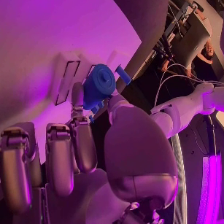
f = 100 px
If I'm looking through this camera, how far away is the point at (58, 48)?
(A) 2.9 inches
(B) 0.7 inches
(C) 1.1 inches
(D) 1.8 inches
(A) 2.9 inches

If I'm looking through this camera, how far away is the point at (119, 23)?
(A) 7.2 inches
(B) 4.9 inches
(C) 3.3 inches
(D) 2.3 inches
(B) 4.9 inches

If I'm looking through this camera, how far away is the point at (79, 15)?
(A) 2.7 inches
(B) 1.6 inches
(A) 2.7 inches

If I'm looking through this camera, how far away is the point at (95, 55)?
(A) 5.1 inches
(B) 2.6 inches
(A) 5.1 inches

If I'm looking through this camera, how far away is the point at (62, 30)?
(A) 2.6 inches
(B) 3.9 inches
(A) 2.6 inches

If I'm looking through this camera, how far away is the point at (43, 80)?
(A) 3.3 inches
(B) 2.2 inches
(A) 3.3 inches

